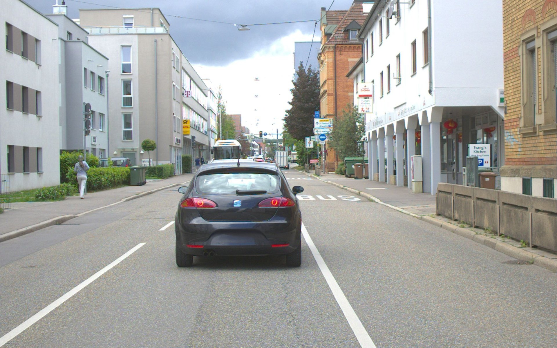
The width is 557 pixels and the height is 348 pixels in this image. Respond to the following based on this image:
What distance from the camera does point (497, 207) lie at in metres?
18.4

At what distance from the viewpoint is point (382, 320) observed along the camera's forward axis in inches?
368

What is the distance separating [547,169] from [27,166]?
33.5 m

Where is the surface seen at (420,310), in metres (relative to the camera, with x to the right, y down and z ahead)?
(1.44, 1.40, 9.95)

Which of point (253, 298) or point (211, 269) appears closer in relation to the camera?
point (253, 298)

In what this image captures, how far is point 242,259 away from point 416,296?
269 centimetres

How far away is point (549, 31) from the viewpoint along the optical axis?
2089cm

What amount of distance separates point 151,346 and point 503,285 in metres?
5.61

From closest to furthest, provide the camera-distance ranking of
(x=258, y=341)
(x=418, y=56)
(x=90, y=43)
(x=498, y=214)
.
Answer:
(x=258, y=341) < (x=498, y=214) < (x=418, y=56) < (x=90, y=43)

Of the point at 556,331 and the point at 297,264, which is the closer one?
the point at 556,331

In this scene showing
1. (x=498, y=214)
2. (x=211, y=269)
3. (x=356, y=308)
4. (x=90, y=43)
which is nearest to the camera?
(x=356, y=308)

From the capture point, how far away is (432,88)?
36.8m

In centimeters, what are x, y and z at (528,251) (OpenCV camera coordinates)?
(387, 125, 1530)

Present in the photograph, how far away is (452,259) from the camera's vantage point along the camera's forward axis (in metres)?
15.1

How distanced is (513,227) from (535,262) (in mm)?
2893

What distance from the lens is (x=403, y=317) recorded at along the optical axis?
964 cm

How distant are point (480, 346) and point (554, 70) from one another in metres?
13.5

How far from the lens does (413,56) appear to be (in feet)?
138

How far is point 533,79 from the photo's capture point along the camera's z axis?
22.3m

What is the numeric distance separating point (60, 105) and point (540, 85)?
39129 mm

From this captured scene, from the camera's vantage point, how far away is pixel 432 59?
121 feet

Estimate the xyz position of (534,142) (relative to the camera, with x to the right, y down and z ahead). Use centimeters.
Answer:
(575, -62, 2220)

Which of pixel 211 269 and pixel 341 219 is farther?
pixel 341 219
